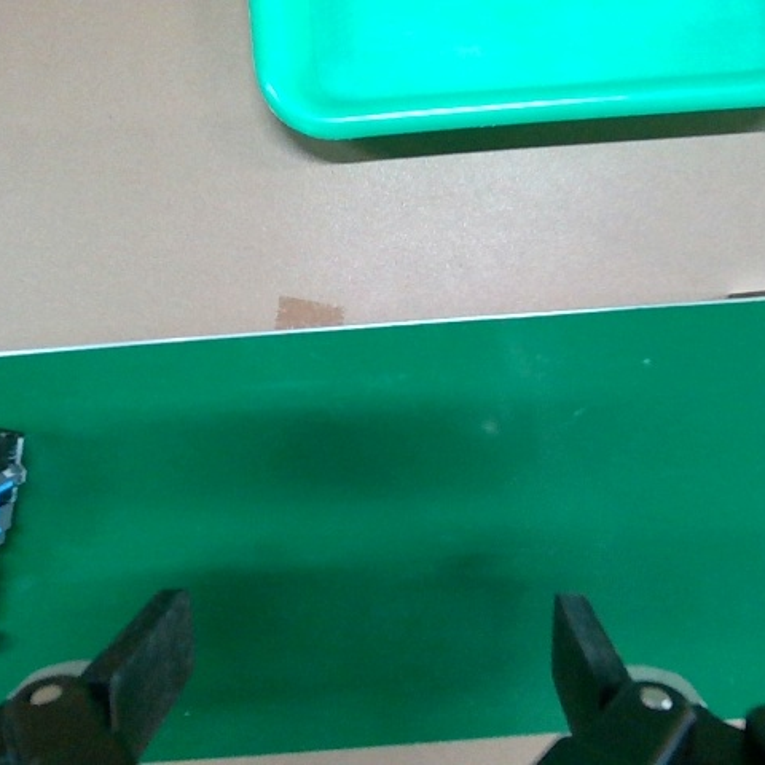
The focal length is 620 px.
Measured against the claw, the green tray @ (348, 67) lies left.
To face the green tray @ (348, 67) head-on, the arm should shift in its camera frame up.
Looking down the gripper's axis, the fingertips are behind the green tray @ (348, 67) by 118 millimetres.
